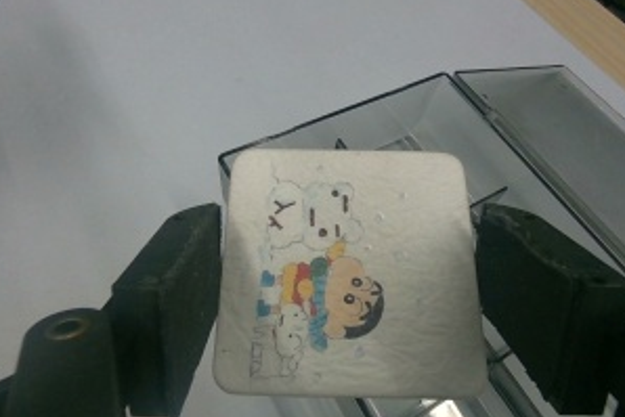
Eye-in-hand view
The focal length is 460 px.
For a 1 in opening, is the square white coaster seen at (349,315) narrow enough? True or false?
False
Camera distance of the square white coaster seen at (349,315)?
3.4 in
